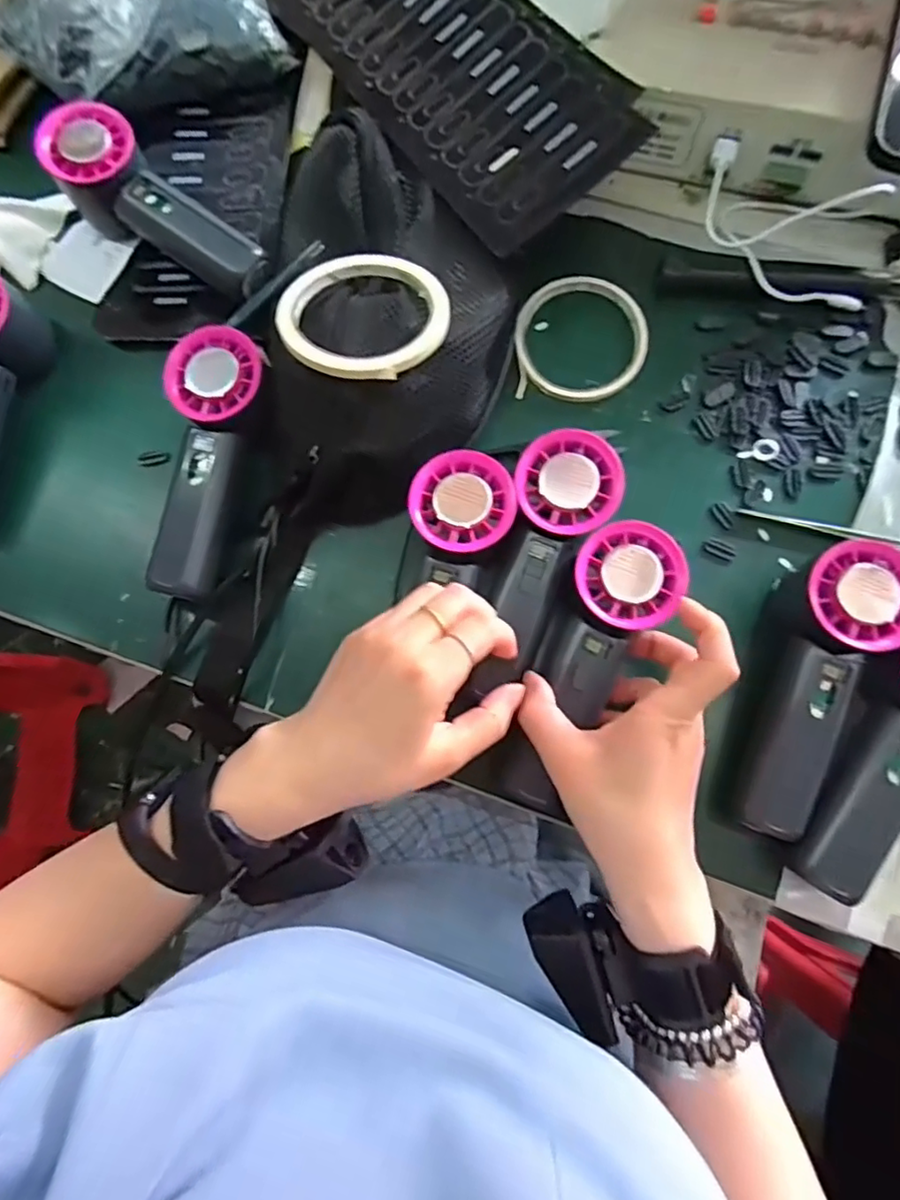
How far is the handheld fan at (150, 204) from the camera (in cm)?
39.4
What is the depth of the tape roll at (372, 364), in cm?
34.2
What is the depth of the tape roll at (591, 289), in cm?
40.0
